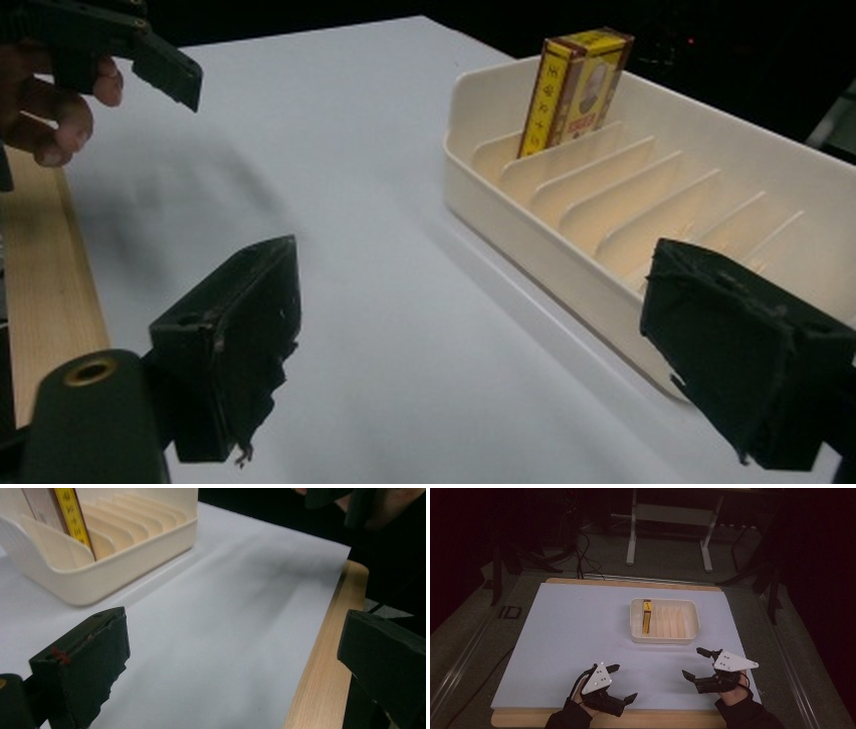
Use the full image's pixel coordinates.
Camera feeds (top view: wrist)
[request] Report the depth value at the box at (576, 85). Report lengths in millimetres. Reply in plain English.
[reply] It's roughly 261 mm from the lens.
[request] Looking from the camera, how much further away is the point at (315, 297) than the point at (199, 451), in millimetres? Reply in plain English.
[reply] Around 191 mm, I think.
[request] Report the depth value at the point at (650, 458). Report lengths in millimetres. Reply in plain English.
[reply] Depth: 203 mm.
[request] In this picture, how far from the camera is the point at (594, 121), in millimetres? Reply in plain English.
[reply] I'd say 298 mm.
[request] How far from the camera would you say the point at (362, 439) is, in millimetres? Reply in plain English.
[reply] Roughly 200 mm from the viewpoint.
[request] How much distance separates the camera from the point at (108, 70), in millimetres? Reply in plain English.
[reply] The depth is 236 mm.
